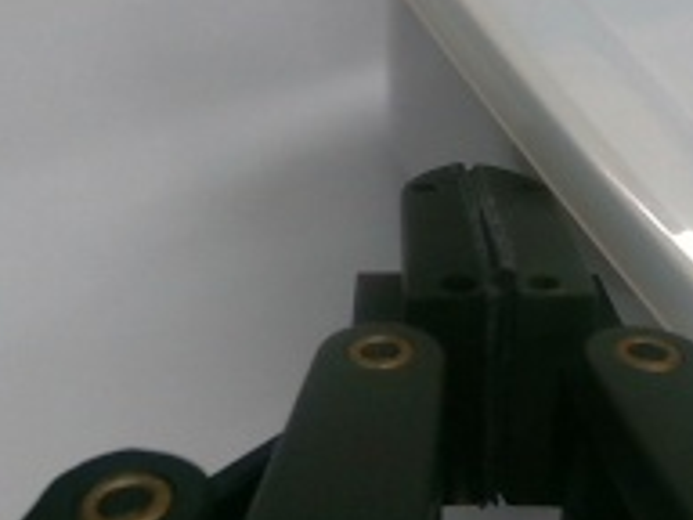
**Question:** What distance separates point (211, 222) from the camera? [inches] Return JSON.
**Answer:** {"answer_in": 5.9}

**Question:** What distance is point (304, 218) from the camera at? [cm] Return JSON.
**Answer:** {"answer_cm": 14.8}

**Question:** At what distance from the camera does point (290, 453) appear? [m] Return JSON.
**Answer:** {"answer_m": 0.066}

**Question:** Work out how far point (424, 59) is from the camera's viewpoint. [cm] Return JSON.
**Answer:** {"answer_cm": 16.6}

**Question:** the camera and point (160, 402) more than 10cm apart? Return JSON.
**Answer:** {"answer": true}

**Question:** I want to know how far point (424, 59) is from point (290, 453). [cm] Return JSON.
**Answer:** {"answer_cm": 11.8}

